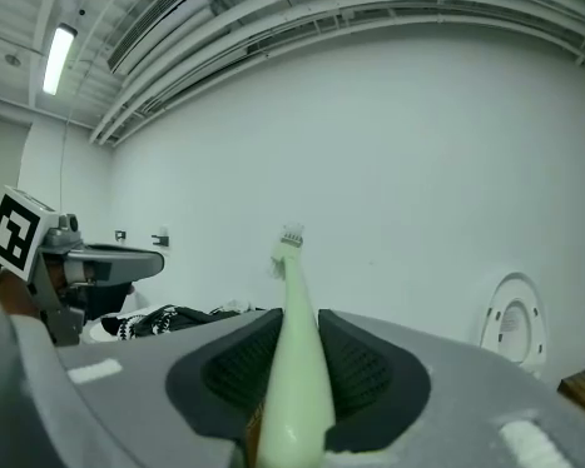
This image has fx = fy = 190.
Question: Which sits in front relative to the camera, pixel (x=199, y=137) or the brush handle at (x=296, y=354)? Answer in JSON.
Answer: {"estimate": "brush handle at (x=296, y=354)"}

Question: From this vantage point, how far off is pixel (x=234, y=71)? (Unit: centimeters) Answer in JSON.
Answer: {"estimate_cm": 117.4}

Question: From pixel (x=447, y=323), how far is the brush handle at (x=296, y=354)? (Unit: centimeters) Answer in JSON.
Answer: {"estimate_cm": 105.6}

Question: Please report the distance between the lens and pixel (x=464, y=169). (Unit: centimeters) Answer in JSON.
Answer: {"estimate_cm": 68.2}

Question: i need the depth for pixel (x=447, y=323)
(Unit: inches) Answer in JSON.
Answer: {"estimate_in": 28.4}

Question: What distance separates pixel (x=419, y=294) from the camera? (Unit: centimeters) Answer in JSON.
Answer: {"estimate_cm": 78.5}

